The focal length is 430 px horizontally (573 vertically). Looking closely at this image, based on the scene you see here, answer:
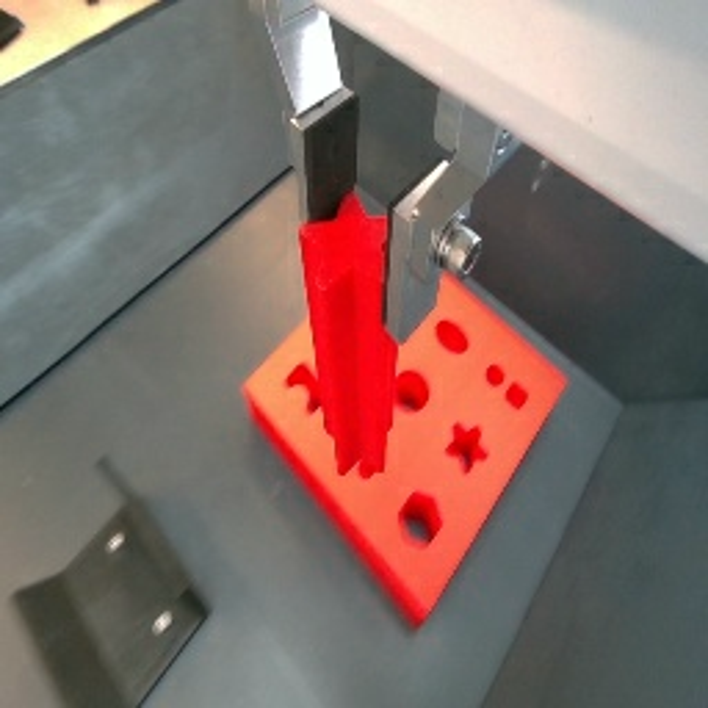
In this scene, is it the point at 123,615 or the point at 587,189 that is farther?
the point at 587,189

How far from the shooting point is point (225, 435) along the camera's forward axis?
45.6 cm

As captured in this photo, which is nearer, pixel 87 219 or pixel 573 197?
pixel 573 197

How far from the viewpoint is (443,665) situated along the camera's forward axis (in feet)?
1.209

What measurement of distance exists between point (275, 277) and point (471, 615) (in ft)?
1.176

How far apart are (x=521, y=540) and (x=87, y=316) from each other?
508mm

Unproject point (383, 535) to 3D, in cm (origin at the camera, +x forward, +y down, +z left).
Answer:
(36.5, 11.5, -3.1)

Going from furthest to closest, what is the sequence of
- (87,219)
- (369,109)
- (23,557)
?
1. (369,109)
2. (87,219)
3. (23,557)

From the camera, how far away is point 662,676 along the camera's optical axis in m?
0.293

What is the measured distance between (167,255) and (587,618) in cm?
53.2

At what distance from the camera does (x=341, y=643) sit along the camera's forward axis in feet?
1.232

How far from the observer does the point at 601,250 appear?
430 millimetres

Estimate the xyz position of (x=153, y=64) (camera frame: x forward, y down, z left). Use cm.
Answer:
(53.6, -27.2, 24.1)

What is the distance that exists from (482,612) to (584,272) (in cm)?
27.8

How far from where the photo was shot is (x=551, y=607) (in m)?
0.372

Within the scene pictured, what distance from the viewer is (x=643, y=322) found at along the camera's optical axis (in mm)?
429

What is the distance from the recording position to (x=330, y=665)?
368 millimetres

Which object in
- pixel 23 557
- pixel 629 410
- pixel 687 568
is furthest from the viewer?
pixel 629 410

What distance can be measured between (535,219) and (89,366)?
513mm

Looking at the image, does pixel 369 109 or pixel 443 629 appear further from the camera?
pixel 369 109

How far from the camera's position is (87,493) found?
0.428 meters

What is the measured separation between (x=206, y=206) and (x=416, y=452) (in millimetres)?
372

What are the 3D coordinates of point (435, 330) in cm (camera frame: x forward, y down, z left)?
(45.6, -1.9, -9.5)
